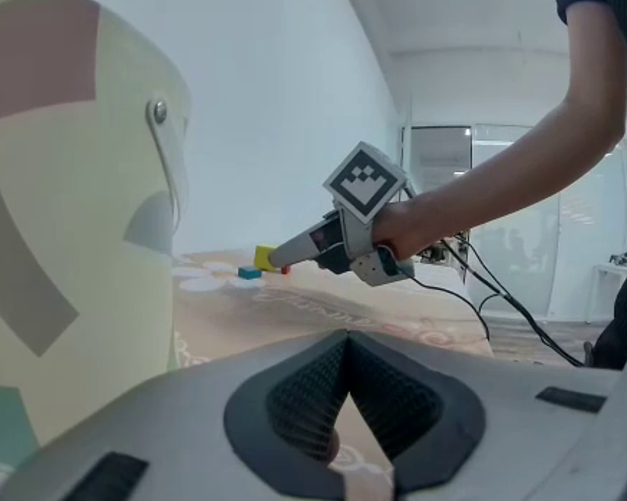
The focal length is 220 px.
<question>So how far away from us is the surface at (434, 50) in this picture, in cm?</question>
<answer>178.0 centimetres.</answer>
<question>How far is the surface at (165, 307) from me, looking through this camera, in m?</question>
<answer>0.129 metres.</answer>
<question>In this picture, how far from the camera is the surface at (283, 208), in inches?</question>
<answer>32.4 inches.</answer>
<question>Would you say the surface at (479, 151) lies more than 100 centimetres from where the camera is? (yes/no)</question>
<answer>Yes.</answer>
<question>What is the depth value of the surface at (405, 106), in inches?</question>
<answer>87.4 inches.</answer>
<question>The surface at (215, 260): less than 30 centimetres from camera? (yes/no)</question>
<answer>No.</answer>
